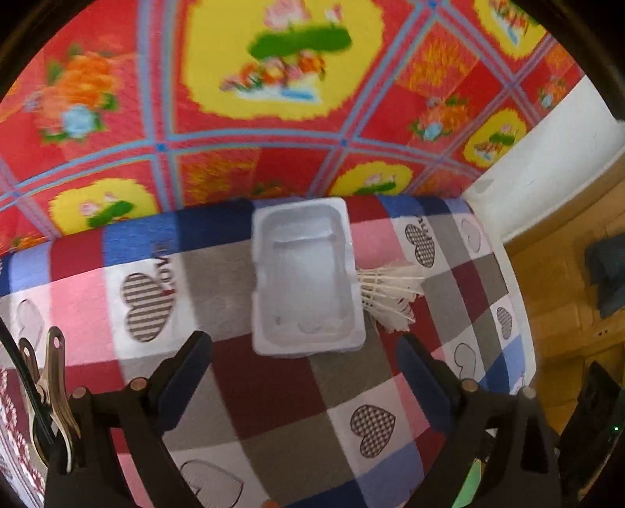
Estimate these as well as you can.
Q: nearer the camera? pixel (x=301, y=254) or pixel (x=189, y=126)
A: Pixel (x=189, y=126) is nearer.
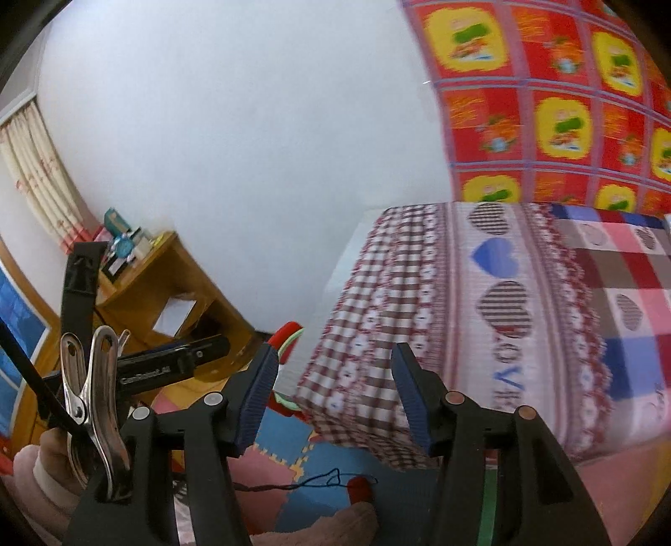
Q: nearer the camera? pixel (x=467, y=272) or pixel (x=133, y=149)
A: Pixel (x=467, y=272) is nearer.
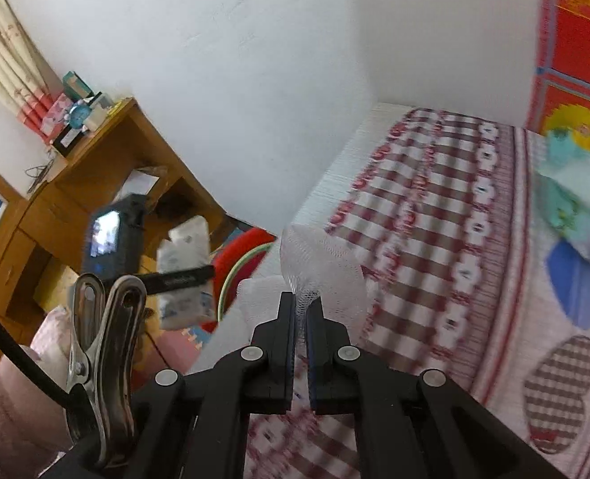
Q: nearer the camera? pixel (x=410, y=134) or pixel (x=272, y=456)
A: Pixel (x=272, y=456) is nearer.
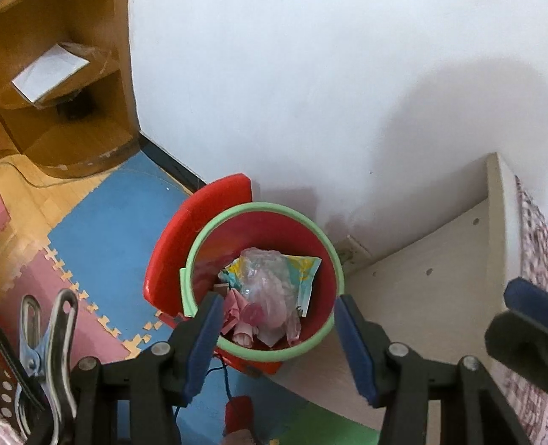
Q: nearer the camera? pixel (x=461, y=93) or pixel (x=89, y=253)
A: Pixel (x=461, y=93) is nearer.
